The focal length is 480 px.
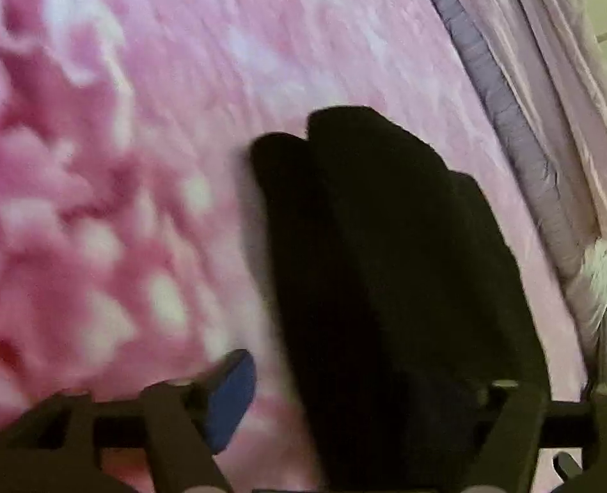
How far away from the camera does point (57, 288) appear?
111mm

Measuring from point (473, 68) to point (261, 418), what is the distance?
0.719 meters

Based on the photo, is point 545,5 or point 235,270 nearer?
point 235,270

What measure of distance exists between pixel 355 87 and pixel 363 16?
126 millimetres

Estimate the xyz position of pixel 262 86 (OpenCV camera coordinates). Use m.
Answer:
(-0.020, -0.075, 0.216)

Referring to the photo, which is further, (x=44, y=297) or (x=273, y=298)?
(x=273, y=298)

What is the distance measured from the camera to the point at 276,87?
228mm

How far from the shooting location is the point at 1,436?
71 millimetres

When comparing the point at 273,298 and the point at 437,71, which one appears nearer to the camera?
the point at 273,298

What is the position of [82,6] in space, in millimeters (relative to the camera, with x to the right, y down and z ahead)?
(-75, -79, 131)

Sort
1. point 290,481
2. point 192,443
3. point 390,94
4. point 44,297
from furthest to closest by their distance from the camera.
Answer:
point 390,94 → point 290,481 → point 44,297 → point 192,443

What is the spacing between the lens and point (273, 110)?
0.719ft

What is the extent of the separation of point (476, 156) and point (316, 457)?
0.530m

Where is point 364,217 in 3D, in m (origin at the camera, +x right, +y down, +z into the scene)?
(0.025, -0.012, 0.193)

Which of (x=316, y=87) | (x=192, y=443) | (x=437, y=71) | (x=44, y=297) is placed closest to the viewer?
(x=192, y=443)

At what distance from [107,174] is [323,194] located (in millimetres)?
93

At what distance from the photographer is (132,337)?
0.125 m

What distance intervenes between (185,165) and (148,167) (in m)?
0.018

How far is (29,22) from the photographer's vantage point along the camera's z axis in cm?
11.3

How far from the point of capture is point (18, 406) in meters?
0.095

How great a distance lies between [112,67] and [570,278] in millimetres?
1005

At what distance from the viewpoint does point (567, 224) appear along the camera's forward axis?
32.62 inches

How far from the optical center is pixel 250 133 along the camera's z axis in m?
0.198
